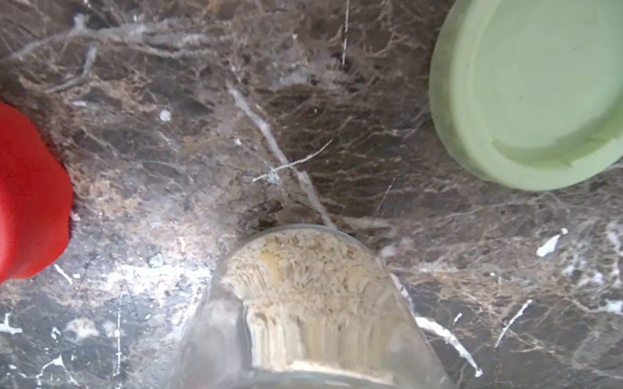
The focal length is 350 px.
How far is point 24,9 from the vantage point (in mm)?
124

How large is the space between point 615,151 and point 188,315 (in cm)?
18.2

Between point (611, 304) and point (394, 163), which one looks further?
point (611, 304)

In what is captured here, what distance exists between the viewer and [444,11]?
0.134m

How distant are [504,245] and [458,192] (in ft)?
0.109

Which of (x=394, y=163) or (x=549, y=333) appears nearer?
(x=394, y=163)

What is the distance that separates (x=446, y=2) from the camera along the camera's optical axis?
0.133 m

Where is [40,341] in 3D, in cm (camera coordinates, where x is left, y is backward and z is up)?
(13.0, -15.2, -6.6)

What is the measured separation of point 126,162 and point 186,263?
46 millimetres

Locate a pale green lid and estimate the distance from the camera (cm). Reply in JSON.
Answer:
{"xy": [562, 55], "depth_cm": 13.2}

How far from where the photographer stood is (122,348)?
0.511 ft

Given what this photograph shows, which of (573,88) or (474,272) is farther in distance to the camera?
(474,272)

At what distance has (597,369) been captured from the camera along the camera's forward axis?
6.91 inches

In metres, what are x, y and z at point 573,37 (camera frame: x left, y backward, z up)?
(-0.091, -0.131, 0.050)

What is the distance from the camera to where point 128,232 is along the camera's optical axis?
14.3 cm

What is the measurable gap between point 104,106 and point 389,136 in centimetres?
11.1

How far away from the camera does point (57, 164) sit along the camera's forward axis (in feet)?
0.432

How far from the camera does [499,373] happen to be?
6.79 inches
